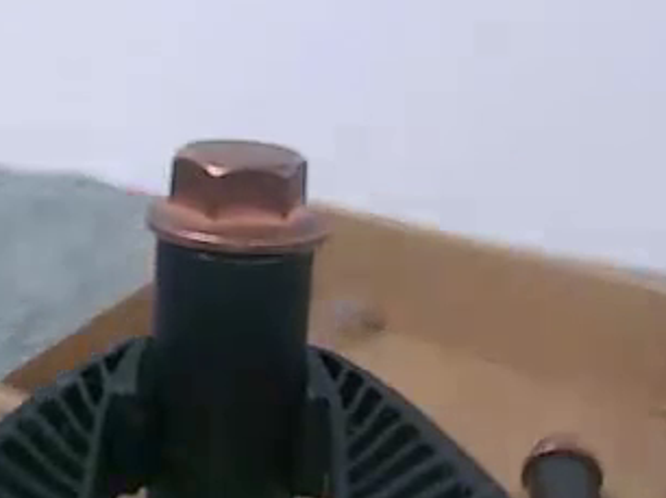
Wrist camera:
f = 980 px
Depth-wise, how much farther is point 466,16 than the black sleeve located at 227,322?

0.311 m

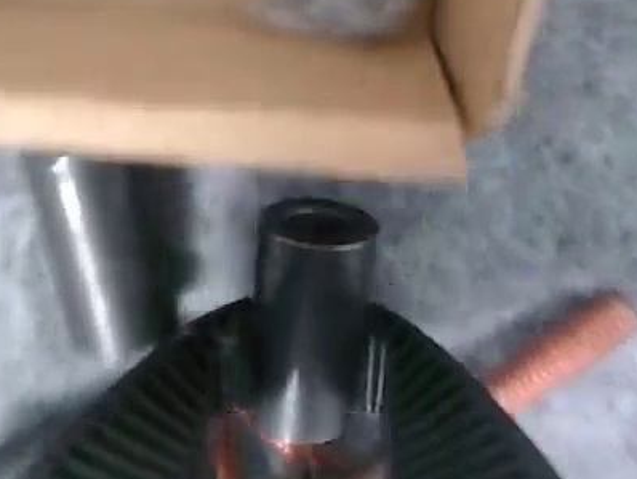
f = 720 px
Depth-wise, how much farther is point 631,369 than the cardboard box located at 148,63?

0.046 m

